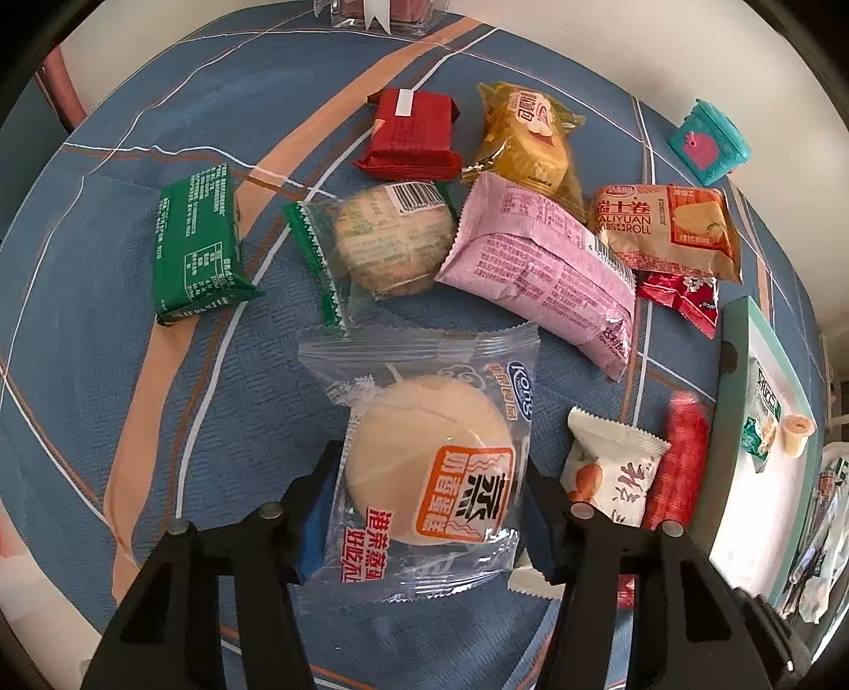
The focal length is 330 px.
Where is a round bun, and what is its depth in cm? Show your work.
Location: (419, 415)
Opposite edges: (384, 510), (468, 384)
Span in the image = √((468 - 384)² + (510 - 384)²) = 151 px
Physical span ≈ 4.0 cm
Distance = focal length × physical span / span in the image = 330 × 4.0 / 151 = 8.7 cm
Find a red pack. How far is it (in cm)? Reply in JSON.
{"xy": [411, 132], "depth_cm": 13.1}
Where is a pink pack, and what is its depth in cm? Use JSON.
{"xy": [520, 252], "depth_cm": 10.4}
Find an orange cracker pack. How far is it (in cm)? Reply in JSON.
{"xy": [670, 229], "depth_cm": 11.3}
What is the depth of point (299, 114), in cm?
15.1
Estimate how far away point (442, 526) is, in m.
0.075
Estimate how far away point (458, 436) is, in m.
0.079
